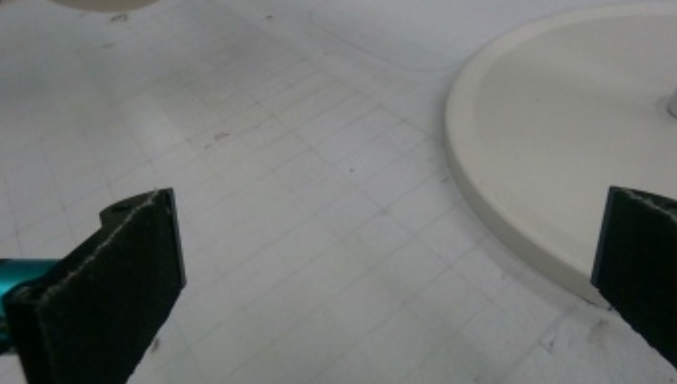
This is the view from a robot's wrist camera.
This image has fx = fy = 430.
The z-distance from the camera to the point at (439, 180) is 20 cm.
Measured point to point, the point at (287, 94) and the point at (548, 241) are 17 cm apart.
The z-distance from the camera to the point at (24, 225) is 22 cm.
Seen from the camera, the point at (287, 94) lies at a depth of 26 cm.
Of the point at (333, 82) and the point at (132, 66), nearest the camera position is the point at (333, 82).
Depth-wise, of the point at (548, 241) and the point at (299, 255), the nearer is the point at (548, 241).
